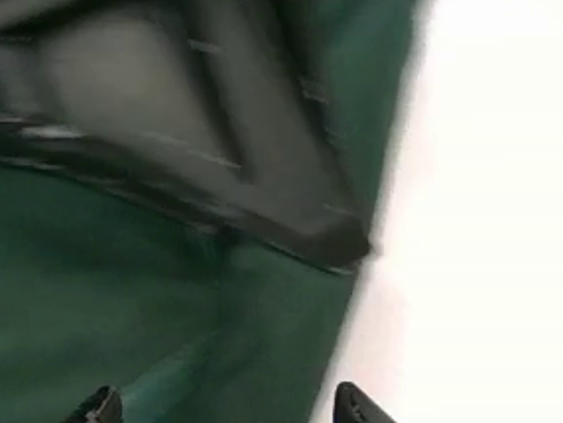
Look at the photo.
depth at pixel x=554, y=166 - 0.205 metres
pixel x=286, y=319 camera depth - 0.181 metres
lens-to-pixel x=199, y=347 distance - 0.203 metres
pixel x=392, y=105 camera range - 0.212 metres
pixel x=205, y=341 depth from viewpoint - 0.202 metres
